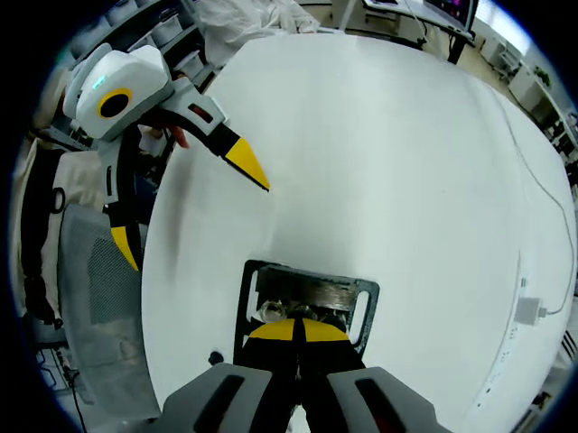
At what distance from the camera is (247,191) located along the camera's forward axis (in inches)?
8.15

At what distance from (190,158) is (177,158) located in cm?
3.0

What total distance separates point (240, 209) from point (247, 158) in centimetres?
7.9

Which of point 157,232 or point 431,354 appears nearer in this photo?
point 431,354

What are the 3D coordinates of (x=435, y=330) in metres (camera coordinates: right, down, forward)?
(0.153, 0.114, 0.153)

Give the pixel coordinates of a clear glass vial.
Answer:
[272,311]

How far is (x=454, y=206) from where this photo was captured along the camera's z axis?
6.73 inches

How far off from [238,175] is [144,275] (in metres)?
0.212

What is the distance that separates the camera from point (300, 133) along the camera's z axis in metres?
0.211

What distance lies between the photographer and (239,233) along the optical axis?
20.0cm

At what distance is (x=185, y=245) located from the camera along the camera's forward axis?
0.208 meters

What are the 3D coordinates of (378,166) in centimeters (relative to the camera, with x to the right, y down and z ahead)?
(8.8, -7.0, 19.1)

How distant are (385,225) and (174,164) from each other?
0.298 metres

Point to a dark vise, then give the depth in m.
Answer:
[312, 292], 0.139 m

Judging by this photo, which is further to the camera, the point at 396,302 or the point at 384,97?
the point at 384,97

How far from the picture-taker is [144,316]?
204 millimetres

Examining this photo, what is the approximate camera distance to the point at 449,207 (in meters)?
0.172

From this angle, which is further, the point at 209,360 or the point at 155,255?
the point at 155,255

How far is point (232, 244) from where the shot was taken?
0.199m
